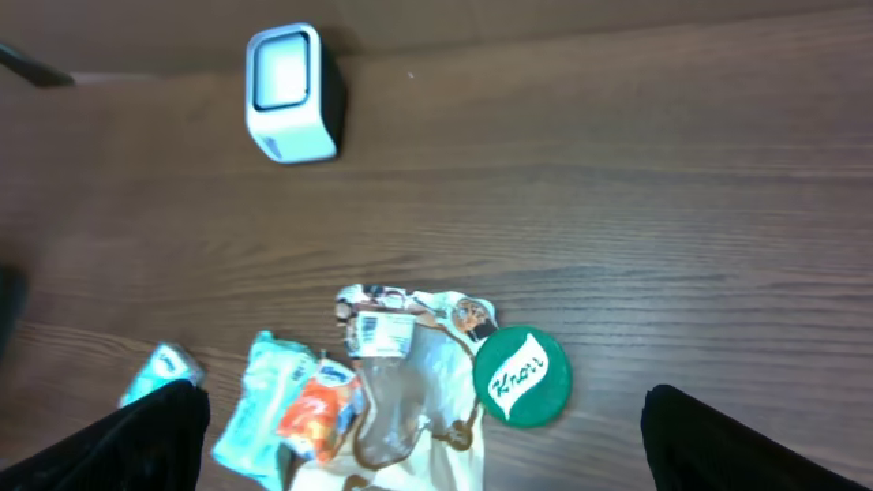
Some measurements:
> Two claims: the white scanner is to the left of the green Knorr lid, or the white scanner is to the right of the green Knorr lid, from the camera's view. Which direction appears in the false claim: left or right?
Right.
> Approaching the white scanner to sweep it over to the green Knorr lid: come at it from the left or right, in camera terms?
Left.
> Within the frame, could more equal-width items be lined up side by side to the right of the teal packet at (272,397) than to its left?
Yes.
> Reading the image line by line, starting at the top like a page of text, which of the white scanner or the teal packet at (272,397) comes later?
The teal packet.
